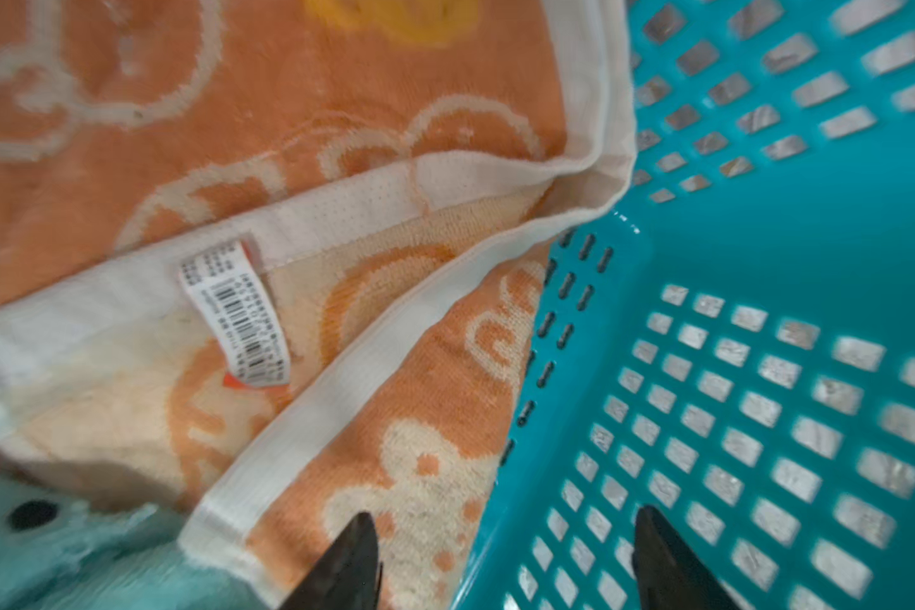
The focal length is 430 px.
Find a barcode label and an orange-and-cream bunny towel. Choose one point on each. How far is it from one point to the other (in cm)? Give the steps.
Barcode label: pixel (235, 312), depth ≈ 9.8 cm
Orange-and-cream bunny towel: pixel (369, 97), depth ≈ 10.7 cm
Gap across the image ≈ 5.7 cm
Depth gap = 10.7 - 9.8 = 0.9 cm
Straight-line distance = sqrt(gap across the image^2 + depth gap^2) = sqrt(5.7^2 + 0.9^2) = 5.8 cm
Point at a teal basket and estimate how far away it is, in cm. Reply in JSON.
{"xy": [895, 266], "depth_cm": 10.2}
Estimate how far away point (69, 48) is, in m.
0.089
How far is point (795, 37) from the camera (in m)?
0.086
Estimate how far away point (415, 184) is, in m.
0.109
